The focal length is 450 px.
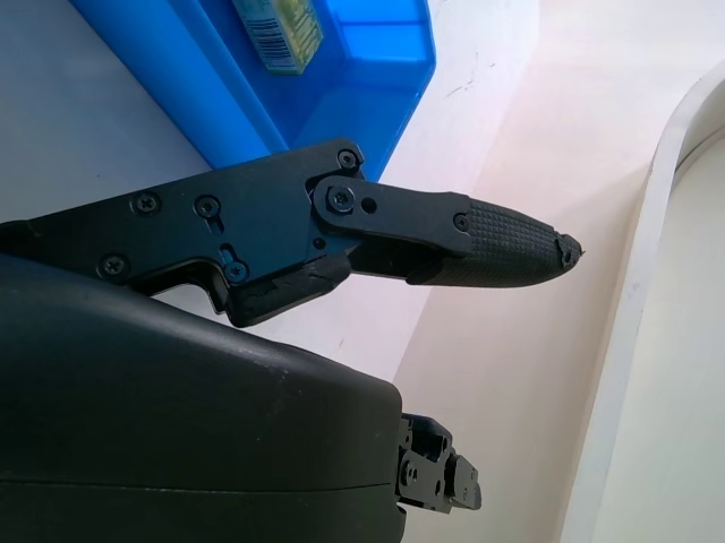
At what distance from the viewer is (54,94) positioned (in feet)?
0.566

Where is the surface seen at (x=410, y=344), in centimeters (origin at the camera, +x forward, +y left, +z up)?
(47.6, -4.1, -7.7)

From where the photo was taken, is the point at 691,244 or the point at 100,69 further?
the point at 691,244

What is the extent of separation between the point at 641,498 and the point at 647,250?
21.0cm

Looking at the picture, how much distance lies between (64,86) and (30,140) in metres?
0.026

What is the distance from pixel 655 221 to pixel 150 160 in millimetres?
308

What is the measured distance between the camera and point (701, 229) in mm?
409

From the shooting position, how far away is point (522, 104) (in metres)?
0.536

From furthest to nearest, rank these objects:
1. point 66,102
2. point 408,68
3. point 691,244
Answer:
point 691,244
point 408,68
point 66,102

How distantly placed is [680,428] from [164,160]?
0.424 m

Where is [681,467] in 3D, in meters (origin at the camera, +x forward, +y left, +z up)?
(0.352, -0.247, -0.156)

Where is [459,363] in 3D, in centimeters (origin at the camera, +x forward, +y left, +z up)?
(44.9, -8.8, -9.2)

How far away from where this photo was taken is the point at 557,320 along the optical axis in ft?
1.410

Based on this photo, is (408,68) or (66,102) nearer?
(66,102)

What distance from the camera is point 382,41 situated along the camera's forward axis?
0.263m

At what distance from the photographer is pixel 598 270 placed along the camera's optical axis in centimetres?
43.3

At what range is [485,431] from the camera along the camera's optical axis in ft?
1.367

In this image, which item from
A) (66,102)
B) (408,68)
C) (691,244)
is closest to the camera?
(66,102)

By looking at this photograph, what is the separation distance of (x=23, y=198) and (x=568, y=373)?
414 millimetres

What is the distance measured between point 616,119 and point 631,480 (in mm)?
365

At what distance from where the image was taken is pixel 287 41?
22.0 cm

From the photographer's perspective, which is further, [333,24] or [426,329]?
[426,329]

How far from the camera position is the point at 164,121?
214 millimetres
